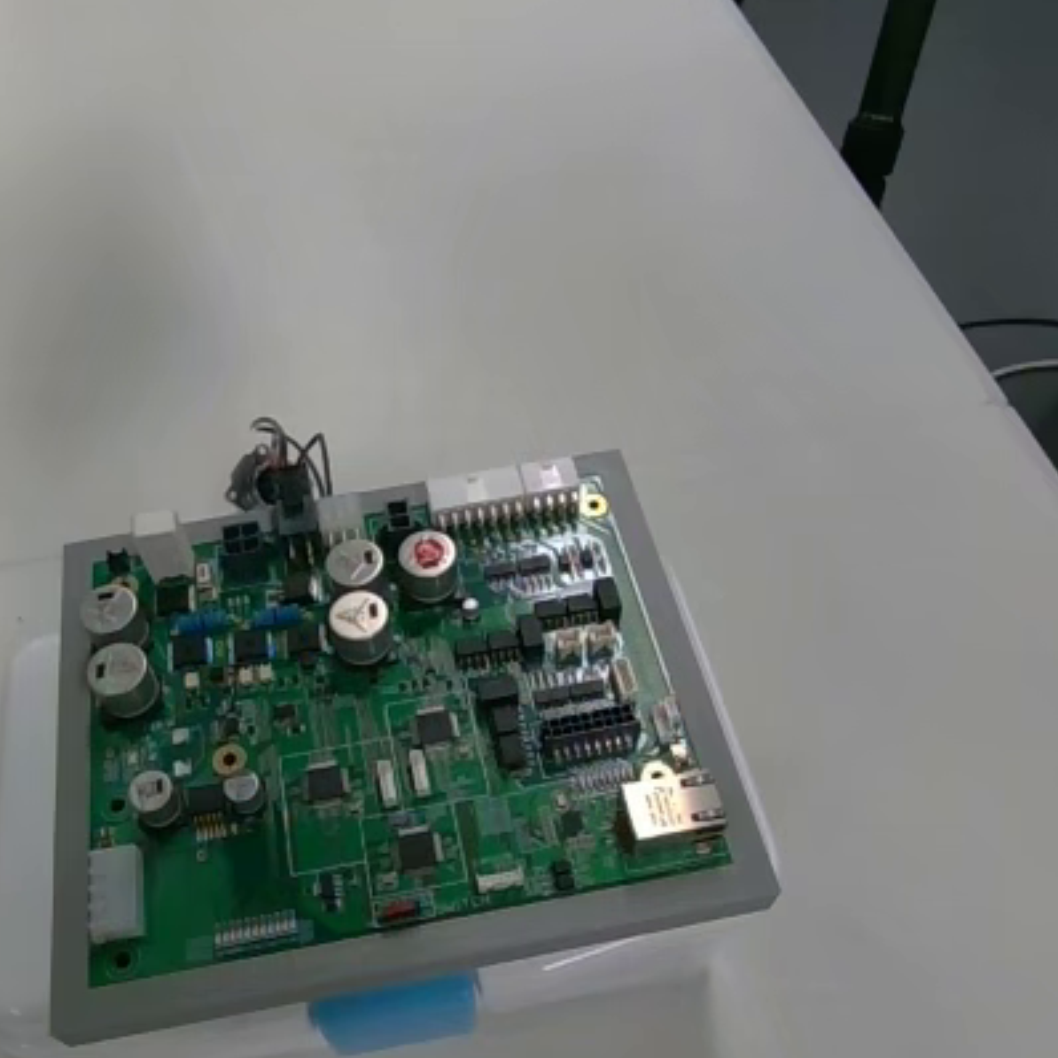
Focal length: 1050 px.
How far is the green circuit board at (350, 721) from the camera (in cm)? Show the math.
Physical span ≈ 16.8 cm
Edges: (92, 769), (662, 664)
Span in pixels = sqrt((662 - 92)^2 + (769 - 664)^2) = 580 px
Depth = focal length * physical span / span in pixels = 1050 * 16.8 / 580 = 30.4 cm
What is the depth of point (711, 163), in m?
0.703
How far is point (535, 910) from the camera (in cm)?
27.3
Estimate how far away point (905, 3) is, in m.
0.897
